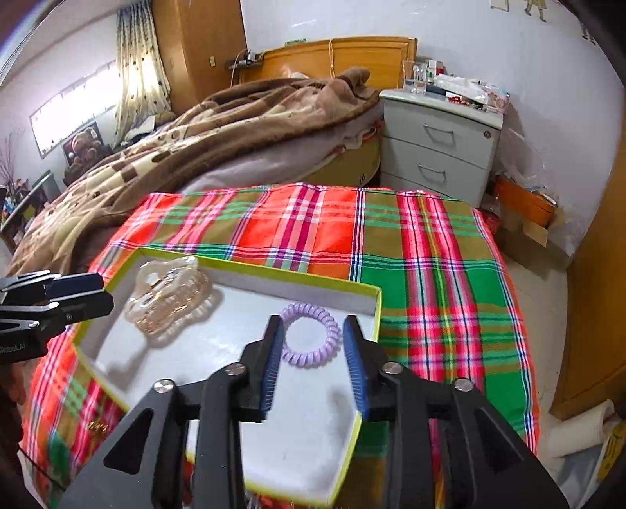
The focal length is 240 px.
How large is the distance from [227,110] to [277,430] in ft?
4.333

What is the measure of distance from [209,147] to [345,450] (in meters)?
0.629

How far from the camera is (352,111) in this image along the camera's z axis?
62.8 cm

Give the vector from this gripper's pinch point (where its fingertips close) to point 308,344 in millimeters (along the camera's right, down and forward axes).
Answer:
(-3, 26, 49)

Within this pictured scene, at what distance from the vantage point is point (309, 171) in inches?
25.07

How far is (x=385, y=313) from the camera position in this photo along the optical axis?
193 millimetres

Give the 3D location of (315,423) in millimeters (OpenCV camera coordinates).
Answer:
(3, 108, 136)

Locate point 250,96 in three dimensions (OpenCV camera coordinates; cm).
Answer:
(-32.4, -89.6, 104.0)

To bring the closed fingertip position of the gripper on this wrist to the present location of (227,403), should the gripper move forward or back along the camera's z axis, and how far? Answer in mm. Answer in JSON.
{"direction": "back", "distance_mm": 69}

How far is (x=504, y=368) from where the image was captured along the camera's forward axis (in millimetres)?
136

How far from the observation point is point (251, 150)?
1.695 ft

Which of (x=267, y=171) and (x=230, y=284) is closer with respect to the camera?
(x=230, y=284)

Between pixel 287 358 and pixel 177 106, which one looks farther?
pixel 177 106

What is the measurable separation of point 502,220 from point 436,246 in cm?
81.7

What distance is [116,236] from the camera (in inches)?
12.71

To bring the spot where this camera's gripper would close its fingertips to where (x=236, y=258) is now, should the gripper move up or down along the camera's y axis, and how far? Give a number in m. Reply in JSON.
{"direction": "up", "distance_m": 0.041}

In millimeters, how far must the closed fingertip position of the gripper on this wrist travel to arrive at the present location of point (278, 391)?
65

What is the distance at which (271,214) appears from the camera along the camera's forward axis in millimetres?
286

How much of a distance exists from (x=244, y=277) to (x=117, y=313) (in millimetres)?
173

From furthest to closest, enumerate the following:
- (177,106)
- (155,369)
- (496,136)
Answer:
(177,106), (496,136), (155,369)

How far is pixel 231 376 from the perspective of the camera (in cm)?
7.3

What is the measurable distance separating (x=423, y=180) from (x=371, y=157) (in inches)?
7.97

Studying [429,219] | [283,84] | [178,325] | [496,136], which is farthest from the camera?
[283,84]

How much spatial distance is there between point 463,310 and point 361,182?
709 mm

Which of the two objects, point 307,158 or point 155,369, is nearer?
point 155,369

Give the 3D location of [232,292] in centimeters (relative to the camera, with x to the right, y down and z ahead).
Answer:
(-7.5, 2.8, 21.9)

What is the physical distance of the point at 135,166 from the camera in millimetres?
655
